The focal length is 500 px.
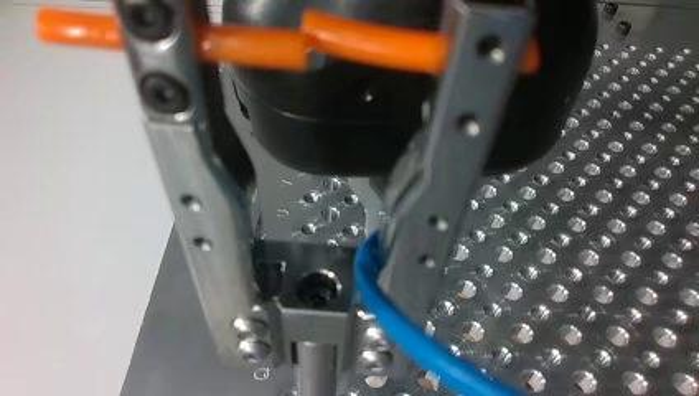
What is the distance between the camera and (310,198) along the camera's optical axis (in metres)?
0.249

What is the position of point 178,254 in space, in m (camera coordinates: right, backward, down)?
(-0.078, -0.223, 0.018)

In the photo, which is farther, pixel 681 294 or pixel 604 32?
pixel 604 32

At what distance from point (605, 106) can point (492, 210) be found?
12.6cm

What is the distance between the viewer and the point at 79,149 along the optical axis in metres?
0.270

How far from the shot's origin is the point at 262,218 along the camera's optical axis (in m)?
0.239

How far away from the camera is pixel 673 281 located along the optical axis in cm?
22.7

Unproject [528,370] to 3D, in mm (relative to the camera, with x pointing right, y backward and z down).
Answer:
(67, -196, 61)

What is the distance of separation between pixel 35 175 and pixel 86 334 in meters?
0.104

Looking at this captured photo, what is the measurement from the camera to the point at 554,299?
0.719 ft

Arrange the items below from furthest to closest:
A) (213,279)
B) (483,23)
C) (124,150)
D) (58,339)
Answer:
1. (124,150)
2. (58,339)
3. (213,279)
4. (483,23)

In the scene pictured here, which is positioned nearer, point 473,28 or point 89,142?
point 473,28

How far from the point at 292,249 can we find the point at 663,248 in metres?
0.227

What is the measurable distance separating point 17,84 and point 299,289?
0.317 metres

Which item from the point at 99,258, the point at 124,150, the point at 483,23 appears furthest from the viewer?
the point at 124,150

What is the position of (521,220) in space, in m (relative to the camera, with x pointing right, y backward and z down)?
(0.082, -0.247, 0.003)

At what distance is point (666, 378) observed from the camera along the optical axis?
0.196 meters

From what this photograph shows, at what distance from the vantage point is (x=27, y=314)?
8.01 inches

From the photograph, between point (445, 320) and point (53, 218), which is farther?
point (53, 218)

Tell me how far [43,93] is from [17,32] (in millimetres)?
88

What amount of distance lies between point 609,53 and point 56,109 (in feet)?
1.186

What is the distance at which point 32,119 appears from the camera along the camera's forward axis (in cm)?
28.4

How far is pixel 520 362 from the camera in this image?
0.198 meters
